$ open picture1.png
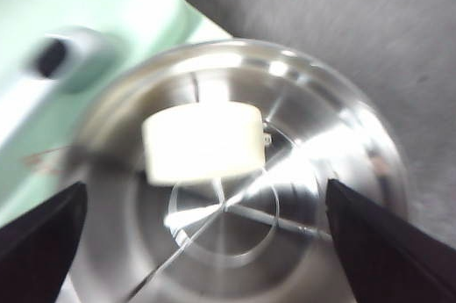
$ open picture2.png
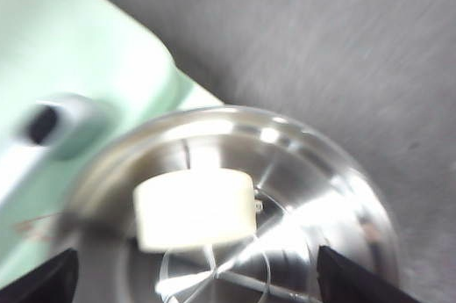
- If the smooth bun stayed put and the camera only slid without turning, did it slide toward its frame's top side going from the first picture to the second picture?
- Yes.
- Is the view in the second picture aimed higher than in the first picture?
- Yes.
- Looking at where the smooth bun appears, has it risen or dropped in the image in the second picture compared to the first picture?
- Dropped.
